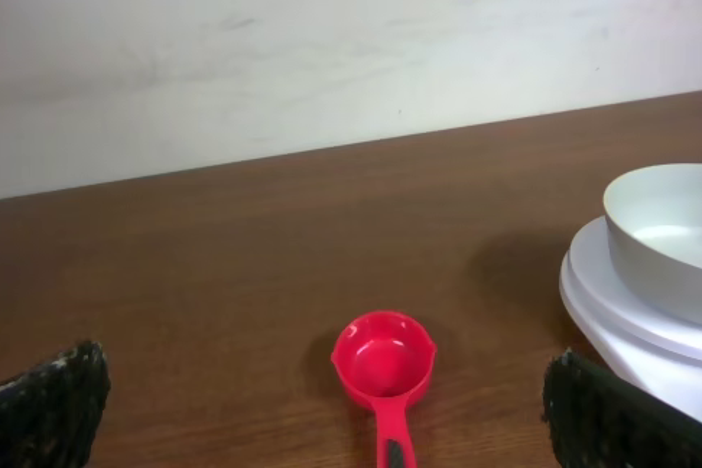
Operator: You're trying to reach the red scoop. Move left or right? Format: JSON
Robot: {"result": "right"}
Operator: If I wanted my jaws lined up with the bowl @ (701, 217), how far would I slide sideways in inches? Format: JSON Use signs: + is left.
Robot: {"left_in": -9.7}
